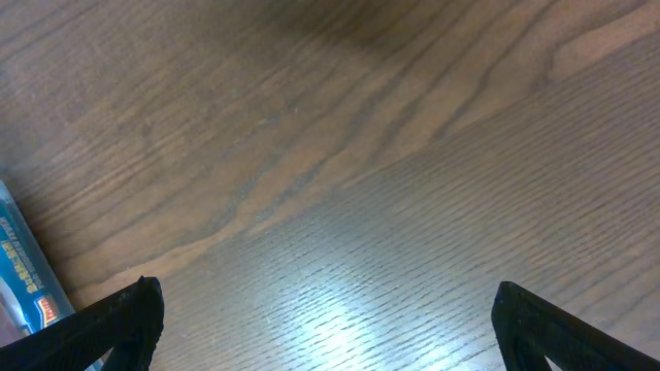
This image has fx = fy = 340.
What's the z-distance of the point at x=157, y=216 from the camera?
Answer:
about 244 mm
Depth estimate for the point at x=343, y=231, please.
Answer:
about 230 mm
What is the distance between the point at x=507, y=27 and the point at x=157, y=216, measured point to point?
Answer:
about 267 mm
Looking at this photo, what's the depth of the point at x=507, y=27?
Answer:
about 202 mm
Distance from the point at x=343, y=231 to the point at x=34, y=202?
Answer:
about 237 mm
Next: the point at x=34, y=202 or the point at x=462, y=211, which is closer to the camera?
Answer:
the point at x=462, y=211
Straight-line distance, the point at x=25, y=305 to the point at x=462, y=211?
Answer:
about 310 mm
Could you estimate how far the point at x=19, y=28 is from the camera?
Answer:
about 238 mm
